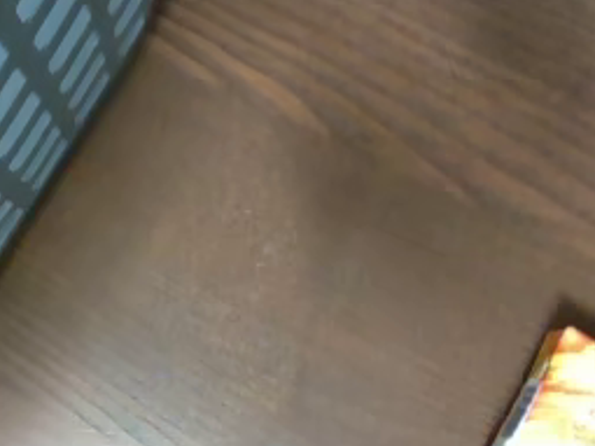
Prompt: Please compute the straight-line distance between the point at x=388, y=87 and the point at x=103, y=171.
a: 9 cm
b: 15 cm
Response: b

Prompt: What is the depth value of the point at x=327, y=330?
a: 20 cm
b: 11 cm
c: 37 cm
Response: c

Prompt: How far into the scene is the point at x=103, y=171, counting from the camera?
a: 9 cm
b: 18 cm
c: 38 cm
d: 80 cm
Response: c

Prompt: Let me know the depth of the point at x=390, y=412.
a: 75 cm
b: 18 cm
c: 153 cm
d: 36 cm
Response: d

